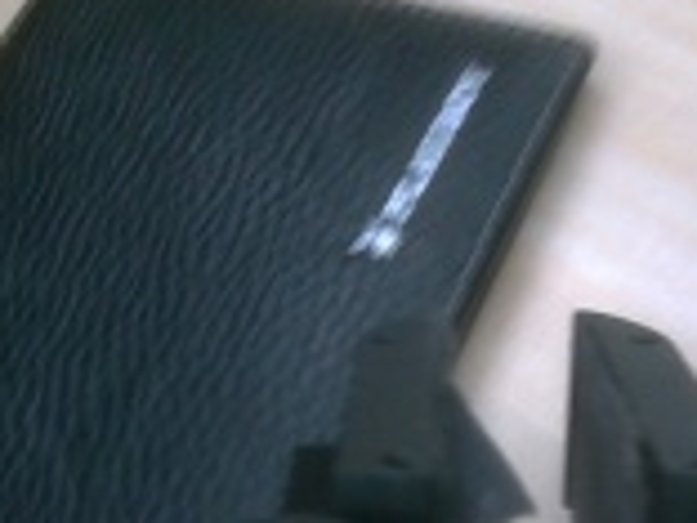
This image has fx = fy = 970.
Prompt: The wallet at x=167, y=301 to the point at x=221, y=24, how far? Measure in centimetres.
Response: 5.2

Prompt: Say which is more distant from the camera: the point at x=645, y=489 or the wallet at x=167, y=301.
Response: wallet at x=167, y=301

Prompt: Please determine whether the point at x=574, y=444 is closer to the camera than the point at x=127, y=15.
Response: yes

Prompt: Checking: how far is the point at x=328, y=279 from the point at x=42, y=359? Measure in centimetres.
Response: 4.6

